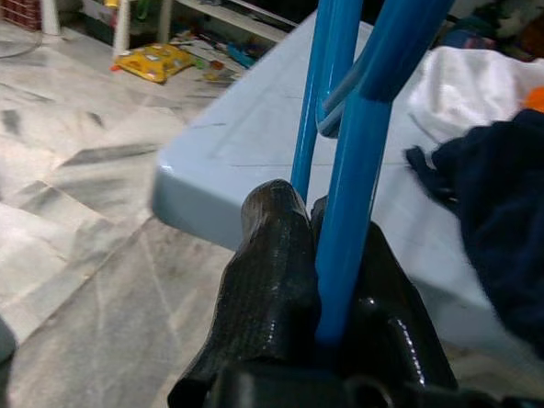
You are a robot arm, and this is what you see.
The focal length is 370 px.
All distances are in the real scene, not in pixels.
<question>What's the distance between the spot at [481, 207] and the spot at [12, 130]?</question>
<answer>approximately 1.398 m</answer>
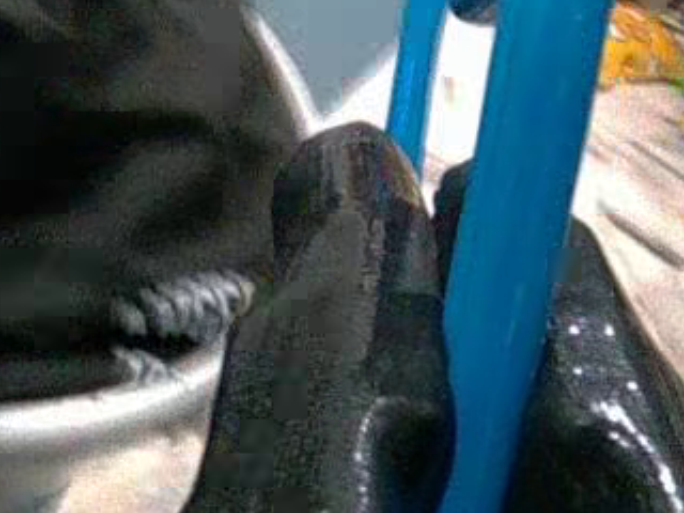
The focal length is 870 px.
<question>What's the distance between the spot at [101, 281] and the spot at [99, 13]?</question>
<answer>approximately 0.097 m</answer>
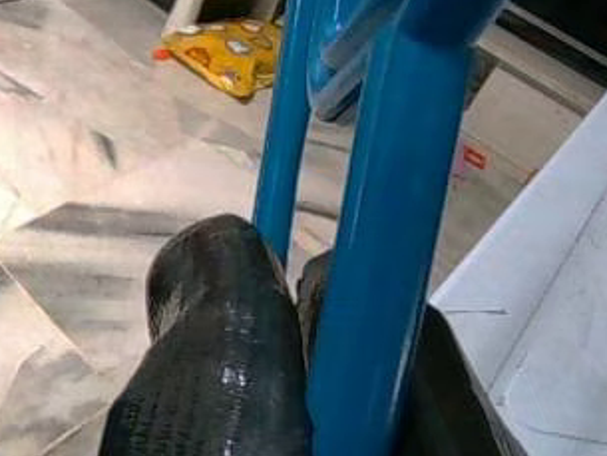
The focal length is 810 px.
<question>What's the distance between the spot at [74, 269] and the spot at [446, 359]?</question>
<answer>approximately 1.199 m</answer>
